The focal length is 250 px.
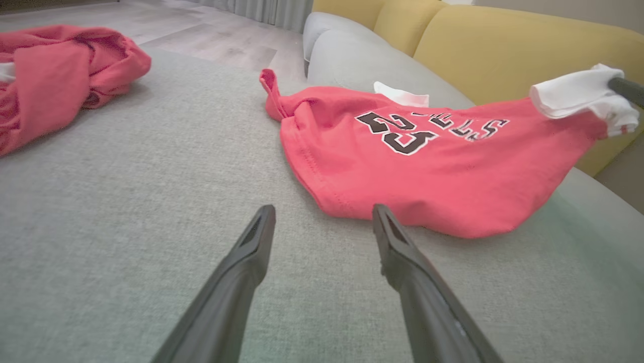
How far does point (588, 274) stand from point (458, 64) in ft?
3.643

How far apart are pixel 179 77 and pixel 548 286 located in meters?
0.422

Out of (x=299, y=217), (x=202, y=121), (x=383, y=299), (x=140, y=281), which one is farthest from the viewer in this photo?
(x=202, y=121)

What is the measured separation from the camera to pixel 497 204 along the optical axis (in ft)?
0.657

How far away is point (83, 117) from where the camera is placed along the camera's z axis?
18.7 centimetres

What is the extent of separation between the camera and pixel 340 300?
0.143 metres

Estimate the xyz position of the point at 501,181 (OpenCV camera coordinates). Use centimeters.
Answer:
(15.8, -1.0, 21.3)

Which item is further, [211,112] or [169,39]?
[169,39]

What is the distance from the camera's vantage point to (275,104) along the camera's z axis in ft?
0.805

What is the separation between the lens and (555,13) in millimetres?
960

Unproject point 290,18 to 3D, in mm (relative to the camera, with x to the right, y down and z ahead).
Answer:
(-401, -2199, 3047)

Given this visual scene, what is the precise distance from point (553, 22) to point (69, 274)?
1.162 metres

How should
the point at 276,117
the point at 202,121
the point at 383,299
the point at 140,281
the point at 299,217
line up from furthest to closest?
the point at 276,117 > the point at 202,121 > the point at 299,217 > the point at 383,299 > the point at 140,281

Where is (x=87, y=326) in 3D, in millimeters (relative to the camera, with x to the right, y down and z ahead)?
(-107, 60, 106)

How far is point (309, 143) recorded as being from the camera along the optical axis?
0.656 ft

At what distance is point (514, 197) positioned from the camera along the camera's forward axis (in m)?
0.203

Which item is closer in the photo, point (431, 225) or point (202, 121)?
point (431, 225)

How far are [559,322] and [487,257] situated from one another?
66mm

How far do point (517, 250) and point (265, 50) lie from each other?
2.247 metres

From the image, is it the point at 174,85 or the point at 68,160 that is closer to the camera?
the point at 68,160

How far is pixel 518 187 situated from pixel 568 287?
9.3 cm

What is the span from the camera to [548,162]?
0.213m

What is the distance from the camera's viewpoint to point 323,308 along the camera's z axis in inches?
5.43
